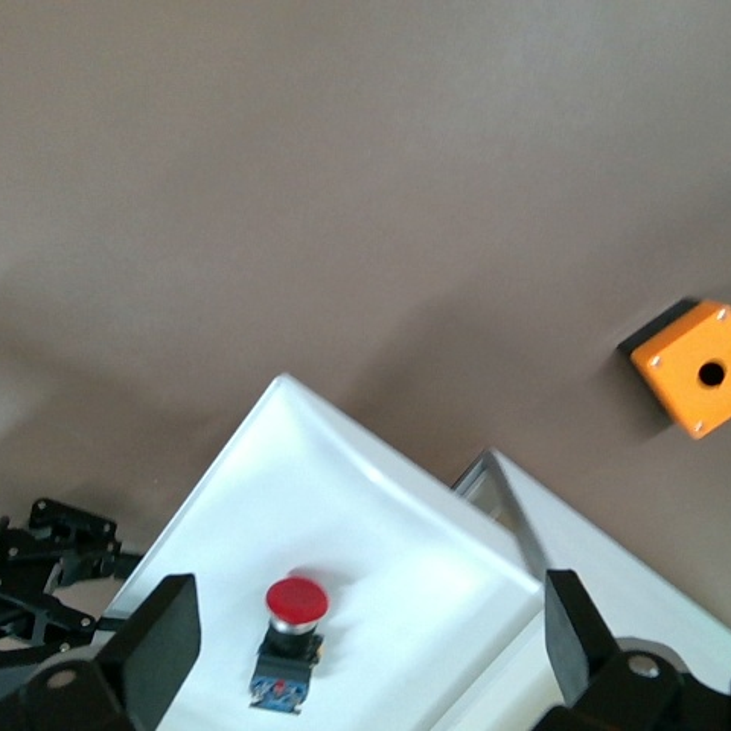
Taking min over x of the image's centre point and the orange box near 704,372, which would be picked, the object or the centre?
the centre
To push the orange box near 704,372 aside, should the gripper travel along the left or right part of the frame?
right
